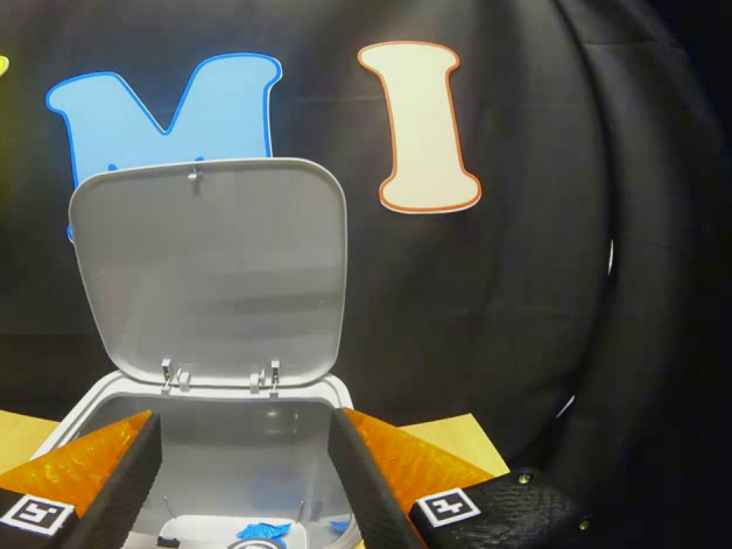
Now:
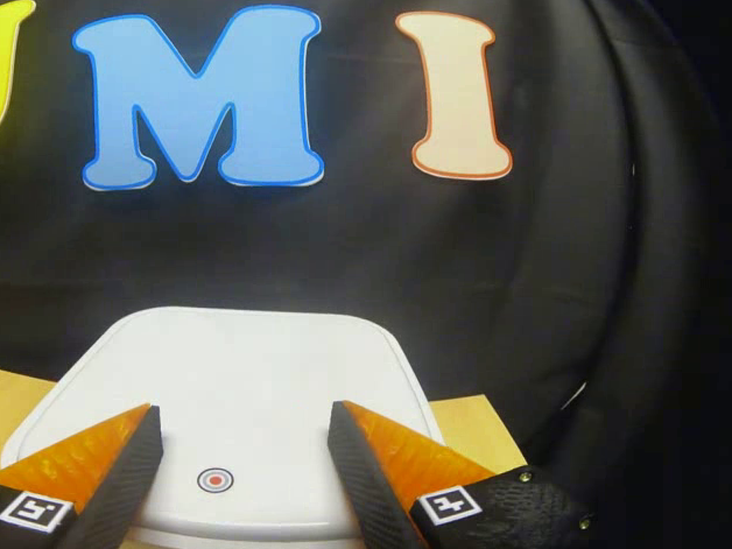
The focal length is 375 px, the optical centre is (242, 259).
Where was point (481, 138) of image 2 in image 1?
[449, 169]
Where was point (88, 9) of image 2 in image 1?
[58, 64]
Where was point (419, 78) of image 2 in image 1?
[382, 115]
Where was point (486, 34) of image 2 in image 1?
[450, 58]
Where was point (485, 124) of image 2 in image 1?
[452, 154]
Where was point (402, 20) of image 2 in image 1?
[364, 54]
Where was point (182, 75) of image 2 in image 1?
[152, 132]
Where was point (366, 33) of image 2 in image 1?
[329, 71]
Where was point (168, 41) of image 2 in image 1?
[136, 98]
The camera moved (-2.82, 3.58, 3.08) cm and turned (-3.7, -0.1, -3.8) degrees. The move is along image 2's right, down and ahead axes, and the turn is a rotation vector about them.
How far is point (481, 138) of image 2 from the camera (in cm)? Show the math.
In image 1: (449, 169)
Lens distortion: too large to triangulate
Depth by eye ≈ 42.3 cm
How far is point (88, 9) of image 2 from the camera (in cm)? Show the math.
In image 1: (58, 64)
Lens distortion: too large to triangulate
Depth by eye ≈ 39.0 cm
